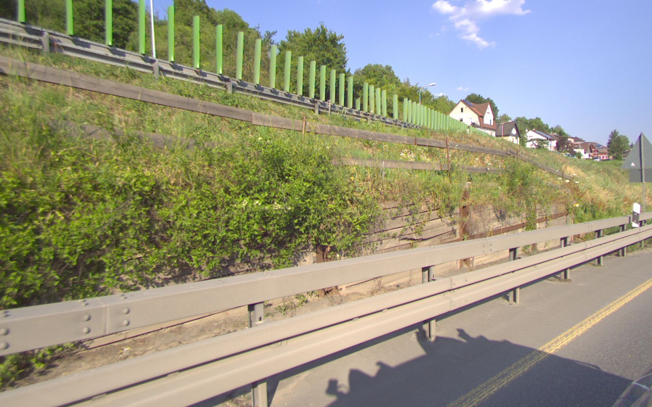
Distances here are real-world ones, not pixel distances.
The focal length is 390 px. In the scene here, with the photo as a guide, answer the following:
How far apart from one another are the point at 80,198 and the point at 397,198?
174 inches

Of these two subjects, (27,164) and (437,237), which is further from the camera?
(437,237)

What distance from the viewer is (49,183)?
10.8 ft

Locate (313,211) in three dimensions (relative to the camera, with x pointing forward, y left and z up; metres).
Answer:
(4.85, 0.15, -0.10)

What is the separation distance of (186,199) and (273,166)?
1.15 m

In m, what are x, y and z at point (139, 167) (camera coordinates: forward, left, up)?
(3.83, 1.82, 0.34)

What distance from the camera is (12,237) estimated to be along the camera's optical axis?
287 cm

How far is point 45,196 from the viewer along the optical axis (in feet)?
10.5

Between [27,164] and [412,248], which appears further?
[412,248]

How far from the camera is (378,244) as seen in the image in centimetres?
606

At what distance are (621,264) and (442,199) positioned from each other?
4063 millimetres

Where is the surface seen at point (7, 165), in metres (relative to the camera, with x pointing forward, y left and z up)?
(3.21, 2.59, 0.30)

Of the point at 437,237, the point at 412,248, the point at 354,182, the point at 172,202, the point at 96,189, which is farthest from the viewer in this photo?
the point at 437,237

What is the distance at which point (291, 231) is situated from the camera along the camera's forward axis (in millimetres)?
4684

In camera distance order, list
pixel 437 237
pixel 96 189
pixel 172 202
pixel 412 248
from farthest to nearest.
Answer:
pixel 437 237
pixel 412 248
pixel 172 202
pixel 96 189

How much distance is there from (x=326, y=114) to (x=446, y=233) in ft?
26.0

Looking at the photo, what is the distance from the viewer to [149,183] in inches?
144

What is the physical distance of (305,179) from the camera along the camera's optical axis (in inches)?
188

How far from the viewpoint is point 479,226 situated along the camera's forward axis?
7702 millimetres

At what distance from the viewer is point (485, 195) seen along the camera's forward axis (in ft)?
25.7

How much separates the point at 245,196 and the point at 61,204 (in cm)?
168

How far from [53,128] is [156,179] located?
98 centimetres

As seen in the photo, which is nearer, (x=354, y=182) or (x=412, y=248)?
(x=354, y=182)
